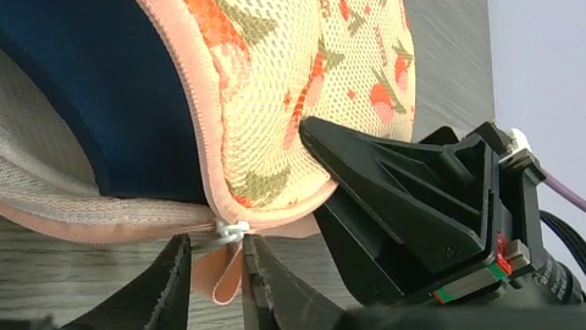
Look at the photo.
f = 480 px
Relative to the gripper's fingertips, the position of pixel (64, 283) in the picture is lower.
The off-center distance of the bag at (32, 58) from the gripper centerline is 4 cm to the left.
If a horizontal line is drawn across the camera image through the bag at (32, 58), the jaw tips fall below it.
